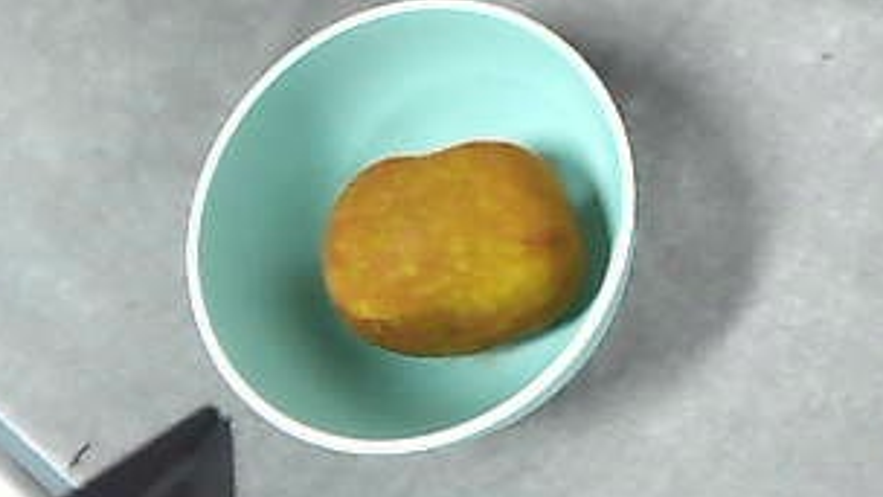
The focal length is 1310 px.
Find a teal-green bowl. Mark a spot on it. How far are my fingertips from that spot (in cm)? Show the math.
Where the fingertips would meet: at (576, 447), depth ≈ 12.3 cm
Teal-green bowl: at (411, 77), depth ≈ 37.7 cm
Forward = object depth - fingertip depth = 37.7 - 12.3 = 25.4 cm
Right of the fingertips ≈ -4.6 cm
Down from the fingertips ≈ -4.6 cm
Distance = √(forward² + right² + down²) = √(25.4² + (-4.6)² + (-4.6)²) = 26.2 cm
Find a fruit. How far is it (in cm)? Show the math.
Location: (457, 254)
Opposite edges: (323, 277), (577, 226)
Apparent span = √((577 - 323)² + (277 - 226)²) = 259 px
Physical span ≈ 6.9 cm
Depth = focal length · physical span / apparent span = 1310 · 6.9 / 259 = 34.9 cm
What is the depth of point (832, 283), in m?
0.352
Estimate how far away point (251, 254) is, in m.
0.359
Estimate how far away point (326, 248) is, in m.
0.351
